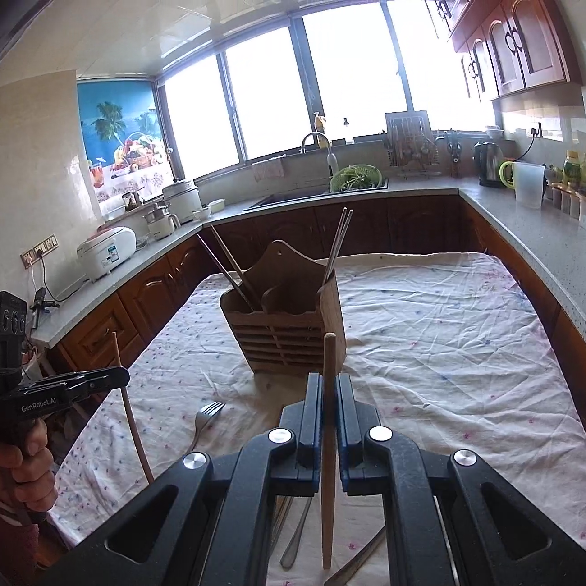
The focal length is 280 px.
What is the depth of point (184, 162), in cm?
203.4
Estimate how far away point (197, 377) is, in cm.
43.5
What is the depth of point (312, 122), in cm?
166.4
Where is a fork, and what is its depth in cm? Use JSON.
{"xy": [207, 412], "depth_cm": 35.4}
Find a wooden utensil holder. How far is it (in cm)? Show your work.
Position in the image: (280, 338)
Edge pixels: (270, 243), (290, 374)
Size in the image = sqrt((290 - 270)**2 + (374 - 243)**2) = 133 px
True size ~ 18.8 cm
Depth = focal length * true size / size in the image = 280 * 18.8 / 133 = 39.6 cm
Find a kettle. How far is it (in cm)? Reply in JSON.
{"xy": [488, 153], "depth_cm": 99.9}
